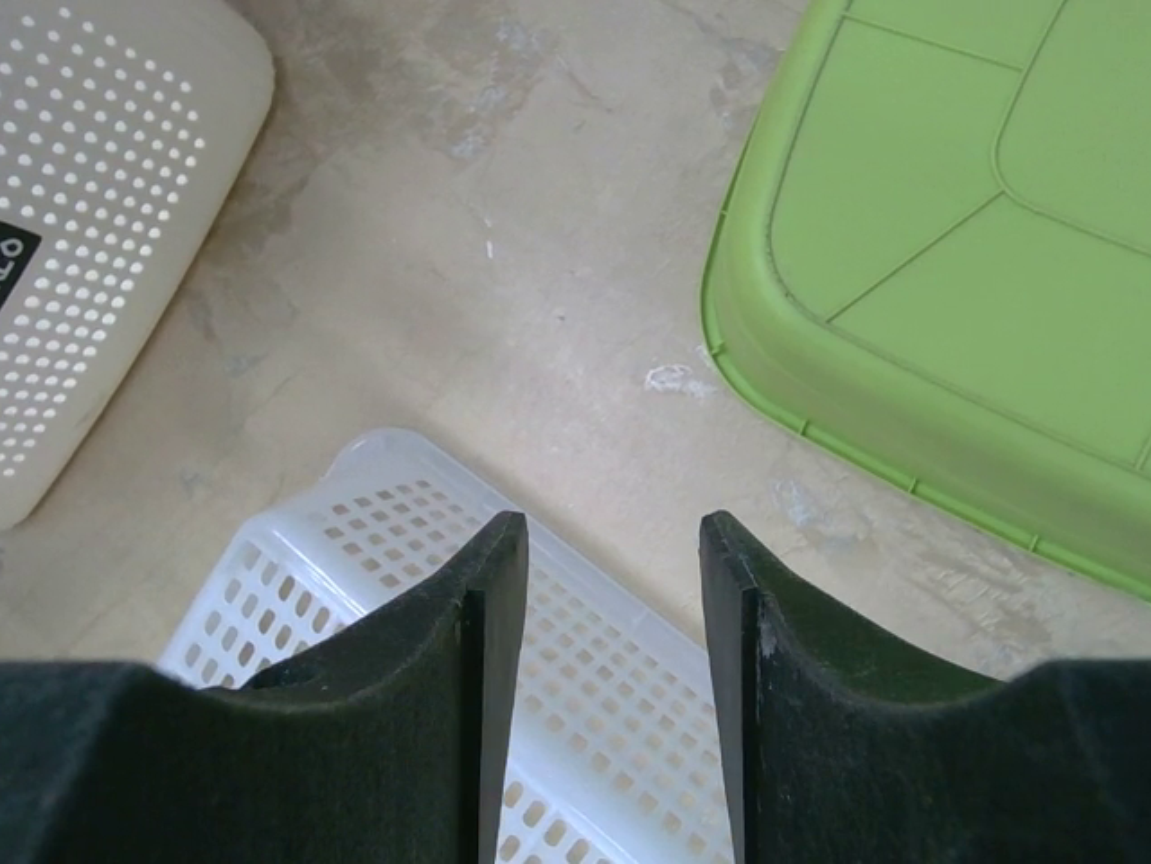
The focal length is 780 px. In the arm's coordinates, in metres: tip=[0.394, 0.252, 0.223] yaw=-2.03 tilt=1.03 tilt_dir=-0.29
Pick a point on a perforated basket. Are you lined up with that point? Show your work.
Perforated basket: pixel (614, 774)
Spot straight below the gripper: (741, 527)
Gap right in the picture: about -0.036 m
Gap up in the picture: about -0.086 m
Picture right, in the arm's axes = (cos(yaw), sin(yaw)) = (cos(-2.03), sin(-2.03)) = (-0.443, -0.896)
Picture up, in the arm's axes = (-sin(yaw), cos(yaw)) = (0.896, -0.443)
Move = gap right * picture right + gap up * picture up = -0.036 * (-0.443, -0.896) + (-0.086) * (0.896, -0.443) = (-0.061, 0.070) m
Target = tip + move = (0.394, 0.252) + (-0.061, 0.070) = (0.333, 0.322) m
Distance to move = sqrt((-0.061)^2 + 0.070^2) = 0.093 m
Lined up (within 0.02 m)? 0.093 >= 0.02, so no
